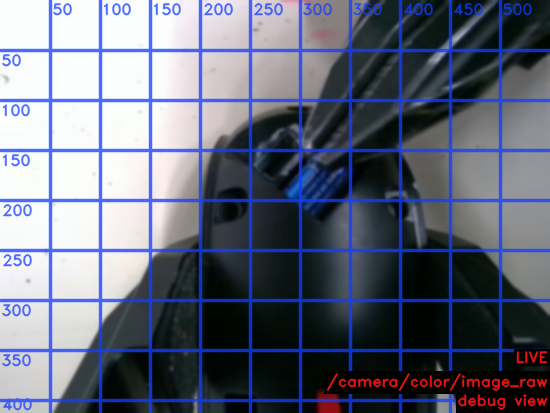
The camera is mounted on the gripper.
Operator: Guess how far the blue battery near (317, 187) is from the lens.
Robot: 81 millimeters.
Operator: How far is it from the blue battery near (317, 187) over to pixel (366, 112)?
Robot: 20 millimeters.
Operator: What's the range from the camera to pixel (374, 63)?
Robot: 74 millimeters.
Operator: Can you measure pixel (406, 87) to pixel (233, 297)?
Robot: 58 millimeters.
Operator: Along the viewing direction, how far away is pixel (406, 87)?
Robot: 69 millimeters.
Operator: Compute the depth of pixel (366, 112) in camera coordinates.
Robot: 74 millimeters.
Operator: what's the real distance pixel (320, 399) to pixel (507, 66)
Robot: 80 millimeters.
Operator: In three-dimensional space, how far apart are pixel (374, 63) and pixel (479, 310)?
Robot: 54 millimeters.
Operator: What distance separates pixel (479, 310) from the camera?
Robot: 62 millimeters.
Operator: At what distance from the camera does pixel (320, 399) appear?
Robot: 73 millimeters.
